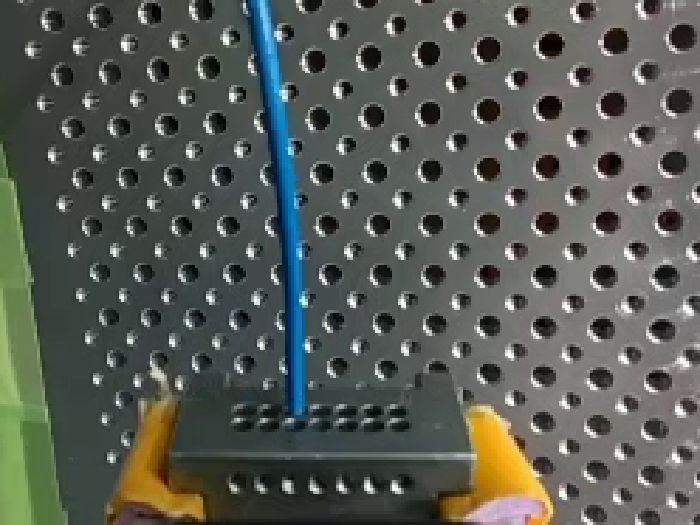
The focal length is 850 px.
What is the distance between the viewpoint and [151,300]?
35.2 cm

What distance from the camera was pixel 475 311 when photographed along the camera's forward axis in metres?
0.324

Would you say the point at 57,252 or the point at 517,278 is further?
the point at 57,252

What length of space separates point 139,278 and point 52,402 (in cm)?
8.1

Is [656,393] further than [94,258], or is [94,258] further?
[94,258]

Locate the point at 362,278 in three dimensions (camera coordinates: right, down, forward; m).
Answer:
(0.005, 0.006, 0.329)

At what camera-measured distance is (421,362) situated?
1.102 feet

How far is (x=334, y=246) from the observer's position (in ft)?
1.074

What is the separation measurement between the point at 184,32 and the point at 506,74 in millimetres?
116

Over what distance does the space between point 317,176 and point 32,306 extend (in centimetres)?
14.4

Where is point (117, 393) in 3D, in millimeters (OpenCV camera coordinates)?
(-104, 59, 372)

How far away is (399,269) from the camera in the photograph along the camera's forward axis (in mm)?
325

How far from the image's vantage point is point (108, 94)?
12.86 inches

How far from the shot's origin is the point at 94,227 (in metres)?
0.350

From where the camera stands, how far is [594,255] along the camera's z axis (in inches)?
12.12

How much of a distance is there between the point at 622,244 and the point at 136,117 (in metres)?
0.185
